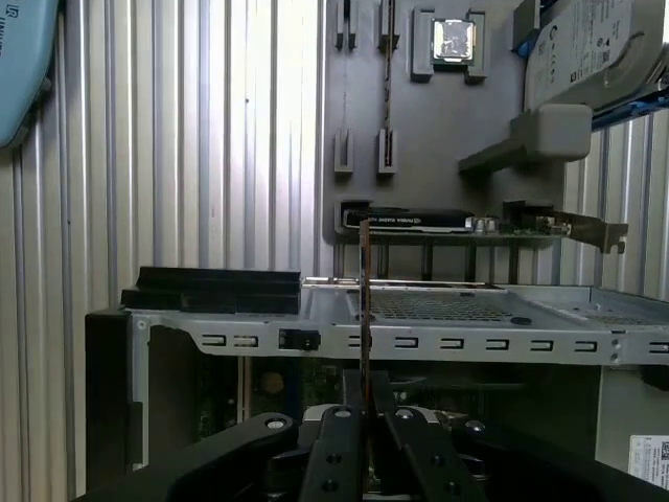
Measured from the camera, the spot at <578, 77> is 27.8 centimetres away.
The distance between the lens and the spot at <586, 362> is 20.0 centimetres.
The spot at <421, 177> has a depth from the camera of 35.5 centimetres.
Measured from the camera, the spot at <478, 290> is 31.7 centimetres away.
